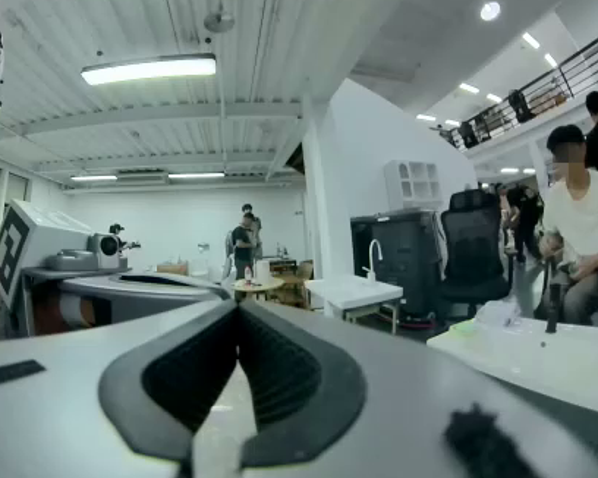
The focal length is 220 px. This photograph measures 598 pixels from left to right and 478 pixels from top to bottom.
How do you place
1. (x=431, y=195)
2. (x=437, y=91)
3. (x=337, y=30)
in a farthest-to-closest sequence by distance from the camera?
(x=437, y=91) > (x=431, y=195) > (x=337, y=30)

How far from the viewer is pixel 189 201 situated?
433.0 cm

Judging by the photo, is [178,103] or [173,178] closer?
[178,103]

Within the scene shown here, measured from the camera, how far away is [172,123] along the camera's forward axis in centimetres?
249.4

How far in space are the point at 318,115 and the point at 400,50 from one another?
17.478ft

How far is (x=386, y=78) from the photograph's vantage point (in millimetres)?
6092

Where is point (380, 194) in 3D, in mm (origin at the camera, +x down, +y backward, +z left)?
(-654, -3430, -1279)

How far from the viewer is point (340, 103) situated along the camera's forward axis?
319.1 centimetres

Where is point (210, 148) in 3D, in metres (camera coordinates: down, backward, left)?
(-1.652, -3.613, 1.609)

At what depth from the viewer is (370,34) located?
1262mm

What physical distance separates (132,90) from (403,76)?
7787 mm

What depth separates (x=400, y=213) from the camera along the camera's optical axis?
203.1 cm

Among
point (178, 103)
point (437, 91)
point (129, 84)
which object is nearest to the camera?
point (129, 84)

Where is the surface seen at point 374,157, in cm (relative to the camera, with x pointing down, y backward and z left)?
(-123.5, -338.9, -123.9)

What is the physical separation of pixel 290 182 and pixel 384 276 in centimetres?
331.8

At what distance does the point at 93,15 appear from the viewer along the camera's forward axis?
0.621 m

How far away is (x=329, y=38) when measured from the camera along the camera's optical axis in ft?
4.754

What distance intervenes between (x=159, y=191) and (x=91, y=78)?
3.399 metres

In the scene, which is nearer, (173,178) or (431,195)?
(431,195)

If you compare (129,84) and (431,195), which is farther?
(431,195)

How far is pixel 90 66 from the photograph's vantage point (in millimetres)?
909

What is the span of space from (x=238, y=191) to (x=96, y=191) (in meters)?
3.353

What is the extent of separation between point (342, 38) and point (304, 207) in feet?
12.940
